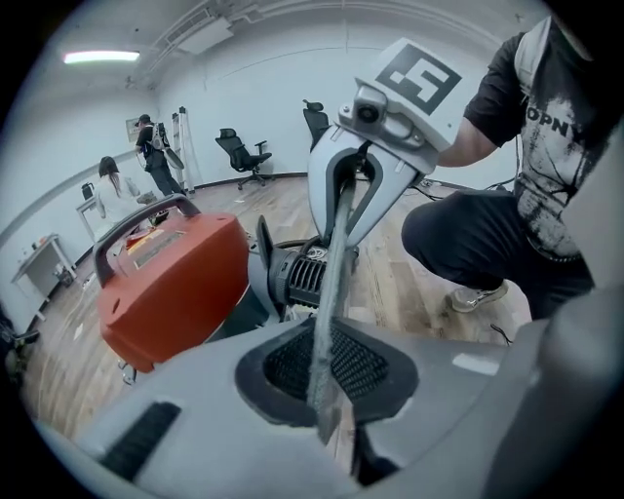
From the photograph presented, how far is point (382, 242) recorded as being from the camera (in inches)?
31.95

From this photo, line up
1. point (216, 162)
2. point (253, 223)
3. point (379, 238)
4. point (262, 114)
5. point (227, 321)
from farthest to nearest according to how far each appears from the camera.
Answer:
point (216, 162)
point (262, 114)
point (253, 223)
point (379, 238)
point (227, 321)

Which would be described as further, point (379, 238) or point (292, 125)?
point (292, 125)

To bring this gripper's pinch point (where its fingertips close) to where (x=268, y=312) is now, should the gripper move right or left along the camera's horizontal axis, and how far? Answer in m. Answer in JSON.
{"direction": "left", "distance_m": 0.065}

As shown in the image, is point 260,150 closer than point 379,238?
No

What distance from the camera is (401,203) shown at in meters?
1.304

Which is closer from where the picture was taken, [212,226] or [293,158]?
[212,226]

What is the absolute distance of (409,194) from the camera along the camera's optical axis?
5.043 feet

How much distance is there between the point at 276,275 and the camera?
13.7 centimetres

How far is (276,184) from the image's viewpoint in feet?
6.918

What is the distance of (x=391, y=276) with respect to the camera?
607 millimetres

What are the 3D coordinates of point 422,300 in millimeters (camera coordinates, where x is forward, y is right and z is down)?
(491, 415, 212)

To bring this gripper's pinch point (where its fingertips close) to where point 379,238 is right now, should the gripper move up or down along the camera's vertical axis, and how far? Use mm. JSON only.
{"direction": "up", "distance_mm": 107}

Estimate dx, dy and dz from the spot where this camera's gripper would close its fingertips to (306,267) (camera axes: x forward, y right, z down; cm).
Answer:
(3.2, -1.9, -3.4)

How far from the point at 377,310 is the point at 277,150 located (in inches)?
108.68

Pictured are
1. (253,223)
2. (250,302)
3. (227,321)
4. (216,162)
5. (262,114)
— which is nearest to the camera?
(227,321)

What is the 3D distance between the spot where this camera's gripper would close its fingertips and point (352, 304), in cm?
45.6

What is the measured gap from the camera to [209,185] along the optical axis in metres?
2.846

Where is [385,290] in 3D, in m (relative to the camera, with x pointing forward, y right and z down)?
(0.551, 0.274, 0.177)

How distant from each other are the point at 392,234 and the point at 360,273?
415 millimetres

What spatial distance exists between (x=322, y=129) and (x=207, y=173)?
282.7 centimetres

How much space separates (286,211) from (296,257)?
115.9 cm

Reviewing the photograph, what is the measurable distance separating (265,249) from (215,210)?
178.0 cm

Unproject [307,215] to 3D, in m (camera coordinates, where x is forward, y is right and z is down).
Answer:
(1.145, -0.080, -0.249)

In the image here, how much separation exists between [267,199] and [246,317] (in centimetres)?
162.5

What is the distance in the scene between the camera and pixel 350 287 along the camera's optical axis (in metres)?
0.584

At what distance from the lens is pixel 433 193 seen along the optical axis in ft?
5.367
